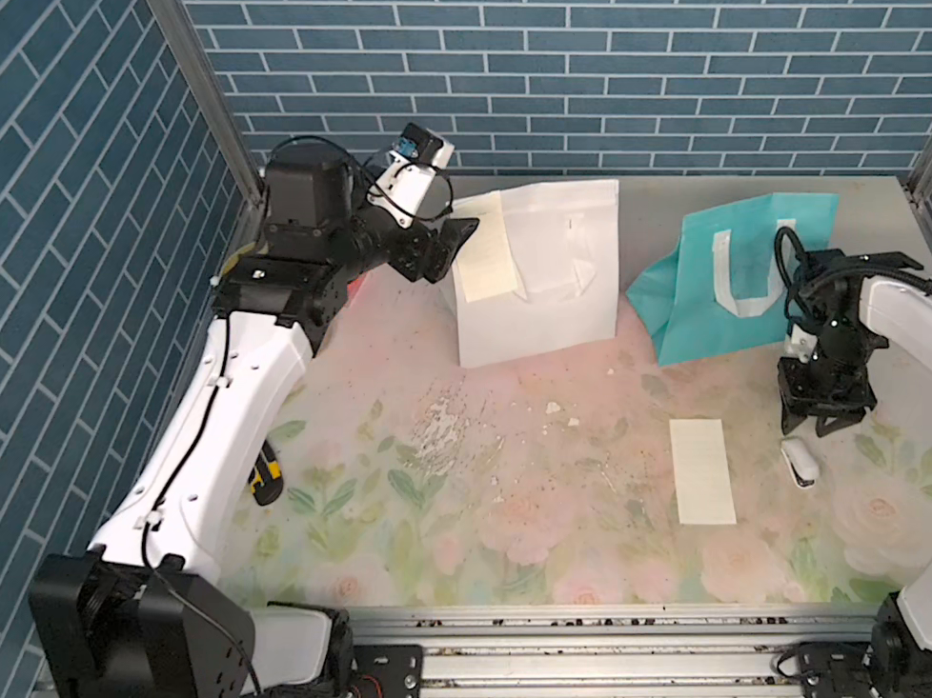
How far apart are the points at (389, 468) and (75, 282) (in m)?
0.430
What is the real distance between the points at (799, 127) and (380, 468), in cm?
84.9
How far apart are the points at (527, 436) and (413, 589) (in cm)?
22.9
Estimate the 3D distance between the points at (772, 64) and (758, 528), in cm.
67.2
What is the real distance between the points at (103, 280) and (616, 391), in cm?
67.3
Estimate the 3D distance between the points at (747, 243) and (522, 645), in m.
0.554
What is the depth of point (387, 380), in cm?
98.9
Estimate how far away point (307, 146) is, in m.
0.605
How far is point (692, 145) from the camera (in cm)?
121.6
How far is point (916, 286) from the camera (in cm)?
63.8
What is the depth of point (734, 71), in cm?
109.9
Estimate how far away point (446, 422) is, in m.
0.953
